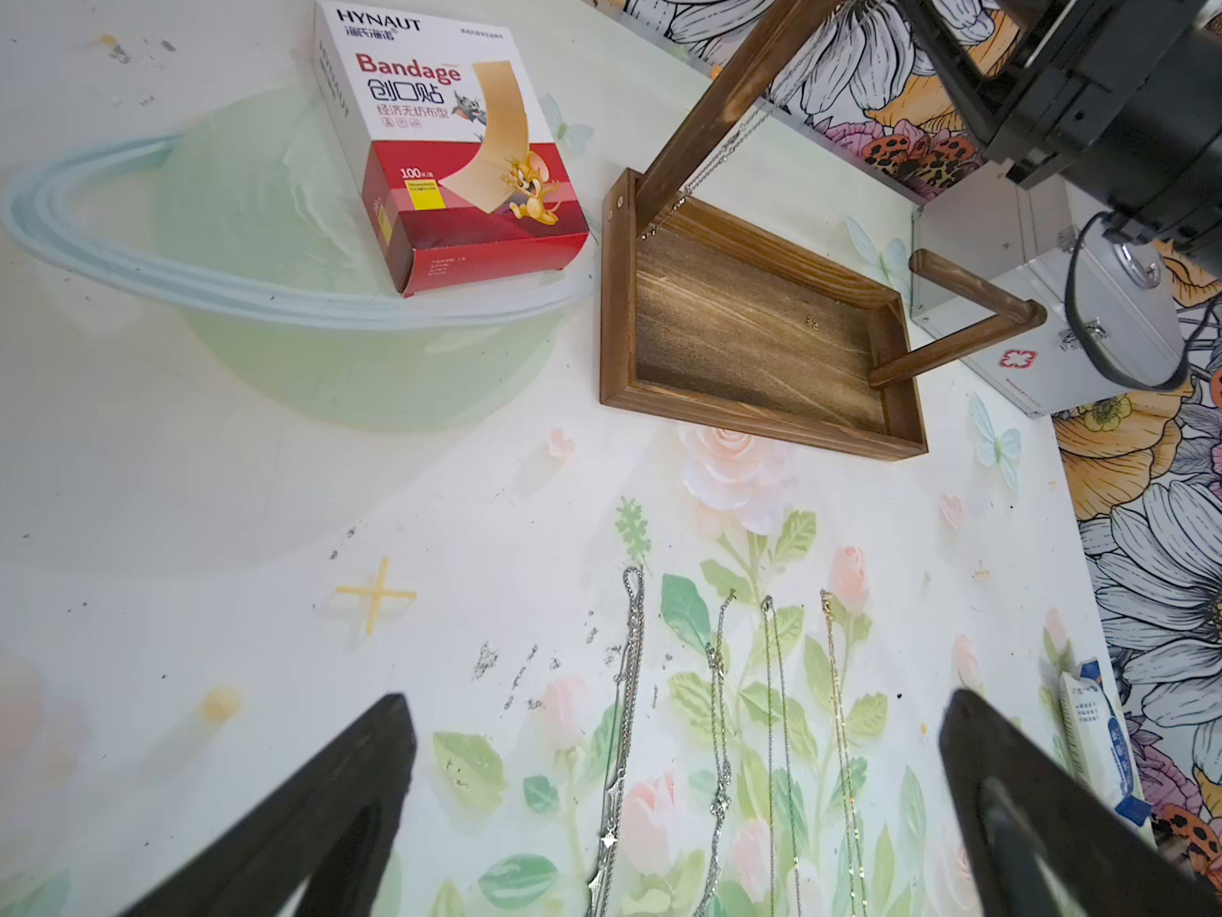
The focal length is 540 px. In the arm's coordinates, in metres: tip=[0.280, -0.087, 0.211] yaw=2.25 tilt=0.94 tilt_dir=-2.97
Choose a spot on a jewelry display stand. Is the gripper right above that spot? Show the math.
Jewelry display stand: at (757, 341)
Spot straight below the gripper: (446, 652)
Error right in the picture ~ 0.213 m
Error up in the picture ~ 0.213 m
Picture right, in the arm's axes = (cos(yaw), sin(yaw)) = (cos(2.25), sin(2.25)) = (-0.628, 0.778)
Picture up, in the arm's axes = (-sin(yaw), cos(yaw)) = (-0.778, -0.628)
Move = error right * picture right + error up * picture up = 0.213 * (-0.628, 0.778) + 0.213 * (-0.778, -0.628) = (-0.299, 0.032) m
Goal = tip + move = (0.280, -0.087) + (-0.299, 0.032) = (-0.019, -0.055) m
Length of the move = sqrt((-0.299)**2 + 0.032**2) = 0.301 m
Lined up (within 0.02 m)? 0.301 >= 0.02, so no
